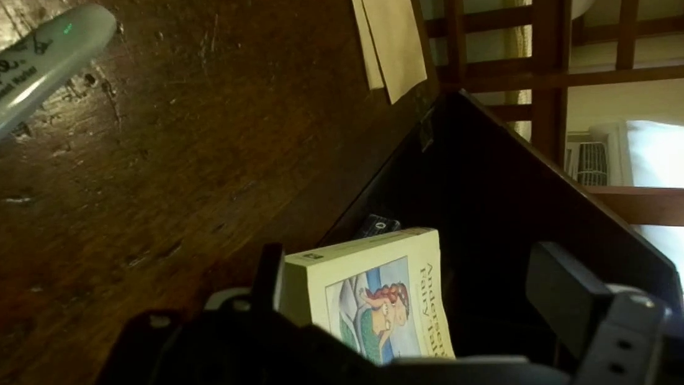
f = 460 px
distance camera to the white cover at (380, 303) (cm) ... 26.2
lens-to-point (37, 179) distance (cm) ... 15.0
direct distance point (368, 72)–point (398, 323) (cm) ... 20.1
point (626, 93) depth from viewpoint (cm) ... 180.1
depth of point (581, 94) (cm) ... 187.6
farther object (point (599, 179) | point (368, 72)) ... point (599, 179)
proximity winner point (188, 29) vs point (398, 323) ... point (188, 29)
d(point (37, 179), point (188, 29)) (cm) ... 9.6
